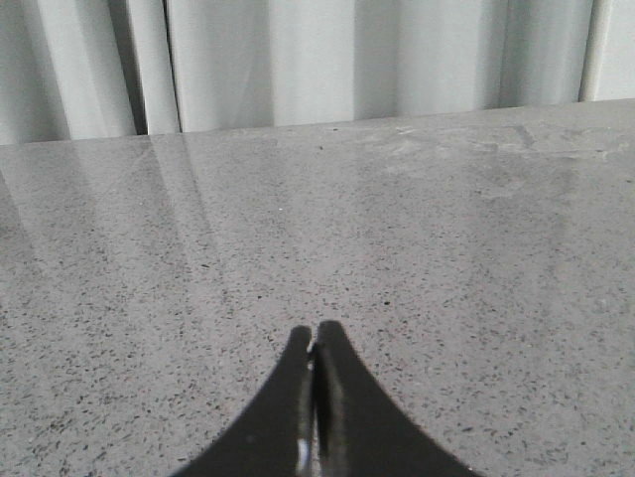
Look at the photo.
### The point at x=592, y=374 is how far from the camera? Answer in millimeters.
217 mm

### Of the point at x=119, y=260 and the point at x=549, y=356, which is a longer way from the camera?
The point at x=119, y=260

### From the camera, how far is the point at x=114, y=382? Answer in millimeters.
234 mm

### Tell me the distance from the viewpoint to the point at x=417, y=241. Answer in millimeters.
337 mm

